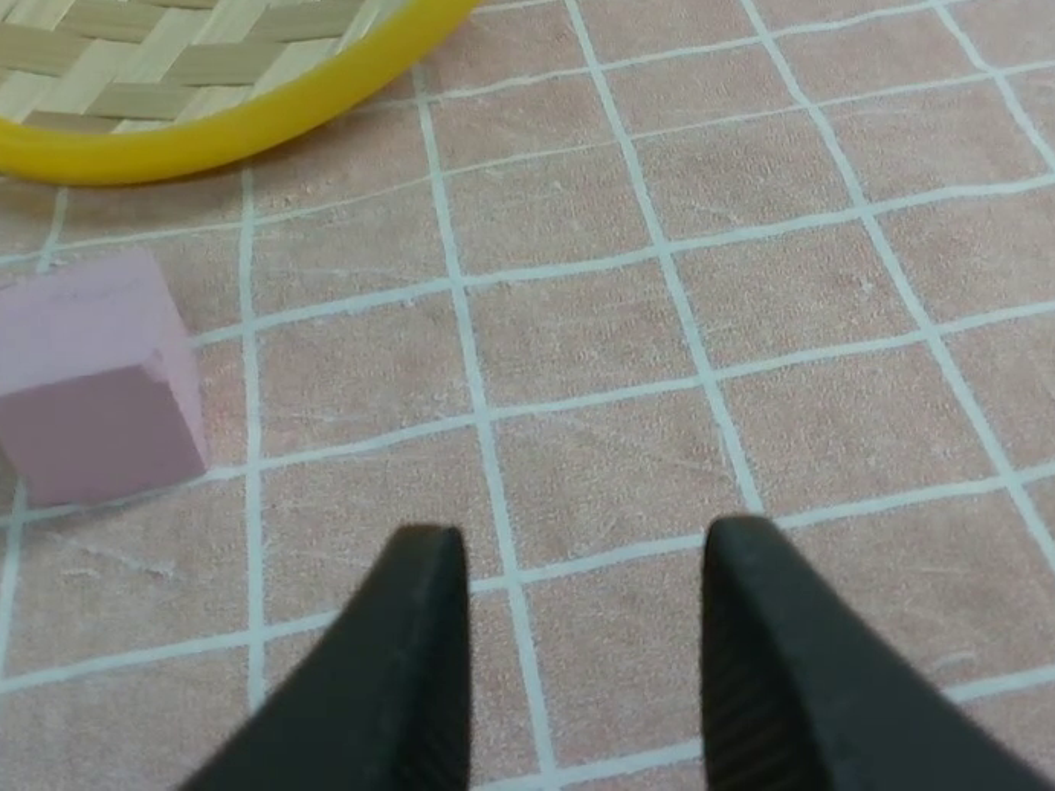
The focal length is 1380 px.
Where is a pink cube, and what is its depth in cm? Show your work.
Location: (90, 391)
Endpoints: (62, 269), (117, 496)
Apparent size = sqrt((117 - 62)**2 + (496 - 269)**2) = 234 px
Real size ~ 4.8 cm
Depth = focal length * real size / apparent size = 1380 * 4.8 / 234 = 28.3 cm
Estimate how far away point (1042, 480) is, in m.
0.263
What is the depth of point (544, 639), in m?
0.249
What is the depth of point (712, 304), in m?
0.306
